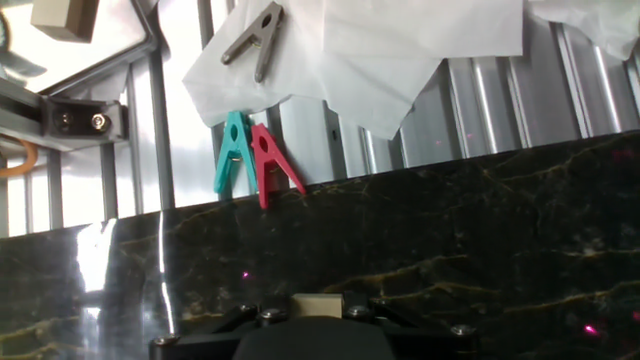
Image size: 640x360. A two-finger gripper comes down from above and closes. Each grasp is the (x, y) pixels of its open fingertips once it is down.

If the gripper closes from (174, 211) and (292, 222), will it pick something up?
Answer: No

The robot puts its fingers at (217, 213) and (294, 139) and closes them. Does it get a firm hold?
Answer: Yes

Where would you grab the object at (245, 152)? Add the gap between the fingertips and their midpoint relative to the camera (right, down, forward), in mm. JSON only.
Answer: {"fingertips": [[216, 215], [293, 134]], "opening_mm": 76, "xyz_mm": [-46, -1, 306]}

